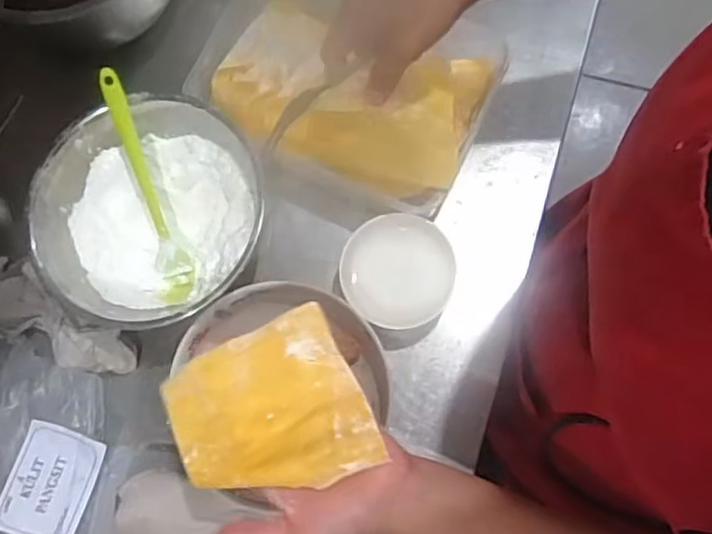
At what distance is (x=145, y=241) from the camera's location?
583 mm

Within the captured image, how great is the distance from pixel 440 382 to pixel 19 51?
1.611ft

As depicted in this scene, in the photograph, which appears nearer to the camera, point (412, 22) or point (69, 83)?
point (412, 22)

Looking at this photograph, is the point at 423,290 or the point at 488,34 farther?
the point at 488,34

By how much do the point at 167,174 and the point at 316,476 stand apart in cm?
31.0

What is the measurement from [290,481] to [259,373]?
0.073 metres

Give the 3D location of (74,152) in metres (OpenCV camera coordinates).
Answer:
(-0.234, -0.096, 0.548)

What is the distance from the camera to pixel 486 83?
0.574m

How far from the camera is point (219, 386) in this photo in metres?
0.433

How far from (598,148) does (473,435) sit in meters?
1.032

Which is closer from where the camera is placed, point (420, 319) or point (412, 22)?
point (412, 22)

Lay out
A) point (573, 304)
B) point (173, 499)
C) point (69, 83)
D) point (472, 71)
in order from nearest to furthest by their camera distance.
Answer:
1. point (573, 304)
2. point (173, 499)
3. point (472, 71)
4. point (69, 83)

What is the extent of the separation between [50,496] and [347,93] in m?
0.387

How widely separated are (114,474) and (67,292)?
15.8cm

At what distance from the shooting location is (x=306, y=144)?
520 mm

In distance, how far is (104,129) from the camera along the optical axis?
578mm

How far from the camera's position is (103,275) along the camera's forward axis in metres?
0.552

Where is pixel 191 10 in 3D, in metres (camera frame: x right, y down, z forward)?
(-0.164, -0.255, 0.658)

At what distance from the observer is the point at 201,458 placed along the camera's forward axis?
41.5cm

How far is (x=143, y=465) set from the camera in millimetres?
547

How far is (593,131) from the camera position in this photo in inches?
55.32

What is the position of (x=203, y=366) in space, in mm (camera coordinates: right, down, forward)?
(-101, 66, 438)

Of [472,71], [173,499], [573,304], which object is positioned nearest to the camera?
[573,304]
